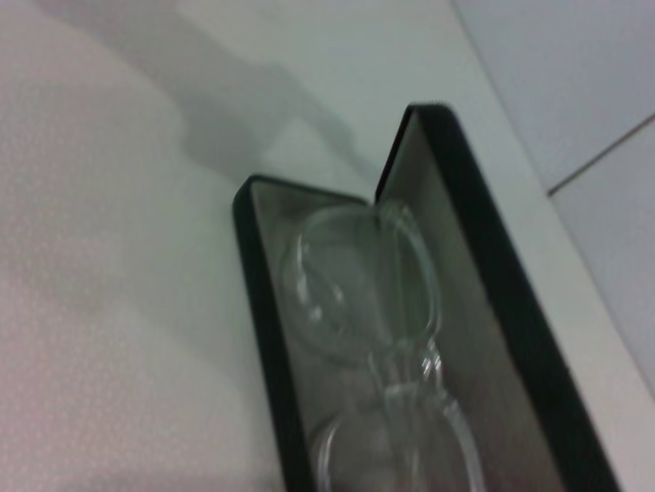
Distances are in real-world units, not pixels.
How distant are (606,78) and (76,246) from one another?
1.154 feet

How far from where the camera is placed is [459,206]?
237 mm

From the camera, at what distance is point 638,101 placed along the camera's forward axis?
39.6 centimetres

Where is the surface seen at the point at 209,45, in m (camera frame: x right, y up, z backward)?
(-0.063, 0.102, -0.315)

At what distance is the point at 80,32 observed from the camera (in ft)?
0.88

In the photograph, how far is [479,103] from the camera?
0.48 m

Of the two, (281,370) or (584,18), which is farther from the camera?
(584,18)

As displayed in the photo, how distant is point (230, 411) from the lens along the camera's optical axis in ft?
0.72

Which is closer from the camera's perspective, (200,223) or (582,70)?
(200,223)

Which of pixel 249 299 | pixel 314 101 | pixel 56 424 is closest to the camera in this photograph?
pixel 56 424

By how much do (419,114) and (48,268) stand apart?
0.15 meters

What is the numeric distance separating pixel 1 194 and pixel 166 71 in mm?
106

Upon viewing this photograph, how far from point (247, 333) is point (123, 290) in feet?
0.17

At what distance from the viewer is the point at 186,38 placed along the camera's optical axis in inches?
12.13

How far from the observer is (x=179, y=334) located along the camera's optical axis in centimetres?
22.2

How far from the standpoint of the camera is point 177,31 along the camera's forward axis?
30.7 centimetres

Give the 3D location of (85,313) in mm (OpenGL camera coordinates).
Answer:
(-81, -21, -204)
